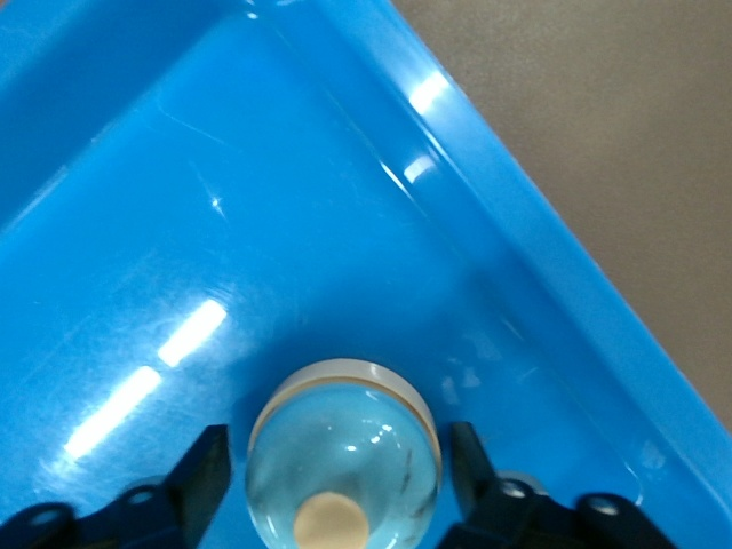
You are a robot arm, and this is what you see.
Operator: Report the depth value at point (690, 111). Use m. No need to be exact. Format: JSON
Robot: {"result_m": 0.14}
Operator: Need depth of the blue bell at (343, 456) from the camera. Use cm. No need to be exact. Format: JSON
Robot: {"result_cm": 12}
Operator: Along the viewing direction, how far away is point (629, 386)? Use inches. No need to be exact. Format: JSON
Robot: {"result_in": 5}
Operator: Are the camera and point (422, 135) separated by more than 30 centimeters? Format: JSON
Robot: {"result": false}
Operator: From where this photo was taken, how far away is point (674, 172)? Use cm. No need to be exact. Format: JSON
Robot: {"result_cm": 14}
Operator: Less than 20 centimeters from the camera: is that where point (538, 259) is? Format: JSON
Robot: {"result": true}
